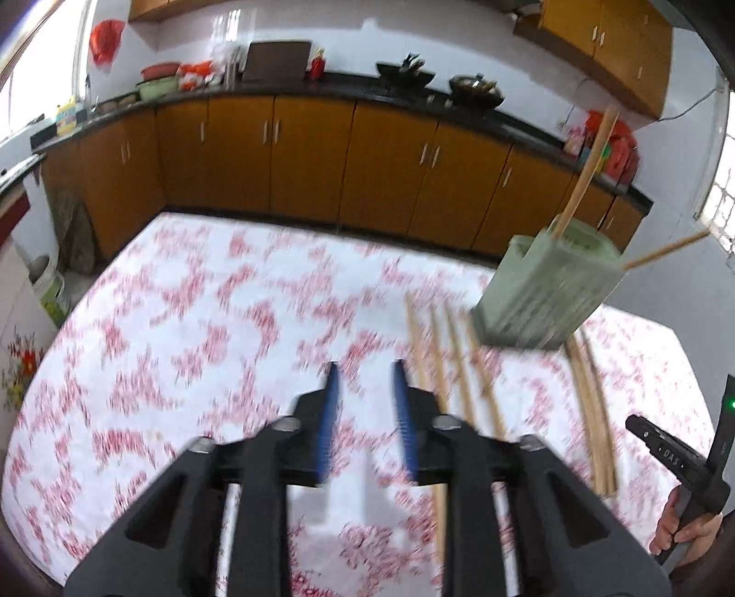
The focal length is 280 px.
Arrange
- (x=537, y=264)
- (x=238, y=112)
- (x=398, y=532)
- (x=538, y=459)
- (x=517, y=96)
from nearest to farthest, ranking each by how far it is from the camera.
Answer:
(x=538, y=459) < (x=398, y=532) < (x=537, y=264) < (x=238, y=112) < (x=517, y=96)

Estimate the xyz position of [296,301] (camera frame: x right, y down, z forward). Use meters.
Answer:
(-0.071, 0.002, 0.284)

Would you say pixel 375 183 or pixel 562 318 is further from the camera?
pixel 375 183

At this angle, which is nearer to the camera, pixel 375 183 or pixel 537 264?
pixel 537 264

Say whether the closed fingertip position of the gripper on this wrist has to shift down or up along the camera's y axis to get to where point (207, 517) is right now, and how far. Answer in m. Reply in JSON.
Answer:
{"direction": "down", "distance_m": 0.019}

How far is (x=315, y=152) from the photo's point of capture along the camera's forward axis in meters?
1.219

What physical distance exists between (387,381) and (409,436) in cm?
16.6

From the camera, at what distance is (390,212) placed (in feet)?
4.699

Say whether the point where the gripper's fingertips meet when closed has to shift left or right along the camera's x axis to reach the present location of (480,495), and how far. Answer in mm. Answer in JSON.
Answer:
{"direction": "right", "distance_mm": 26}

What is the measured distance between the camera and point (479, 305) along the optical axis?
0.305 m

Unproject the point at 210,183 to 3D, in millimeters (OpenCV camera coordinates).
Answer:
(-884, -648, 1332)

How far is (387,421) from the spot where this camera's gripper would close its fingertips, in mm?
104

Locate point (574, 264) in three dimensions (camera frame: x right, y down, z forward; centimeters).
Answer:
(18.1, -2.9, 19.7)

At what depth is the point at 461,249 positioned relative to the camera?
155.0cm

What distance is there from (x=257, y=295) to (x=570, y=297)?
1.052ft

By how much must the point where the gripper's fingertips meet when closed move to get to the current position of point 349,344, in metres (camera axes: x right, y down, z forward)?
(-0.015, 0.007, 0.129)

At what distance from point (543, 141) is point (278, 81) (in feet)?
5.788

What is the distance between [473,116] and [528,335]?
1368 mm

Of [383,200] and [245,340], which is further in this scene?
[383,200]

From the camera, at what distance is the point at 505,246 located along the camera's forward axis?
1.502 meters

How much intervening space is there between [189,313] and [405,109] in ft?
4.029

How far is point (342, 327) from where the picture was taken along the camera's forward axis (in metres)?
0.272

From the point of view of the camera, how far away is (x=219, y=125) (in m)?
1.095

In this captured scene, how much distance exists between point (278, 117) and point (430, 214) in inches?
36.06

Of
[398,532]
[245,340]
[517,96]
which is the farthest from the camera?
[517,96]

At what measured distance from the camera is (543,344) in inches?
11.30

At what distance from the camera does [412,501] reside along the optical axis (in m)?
0.166
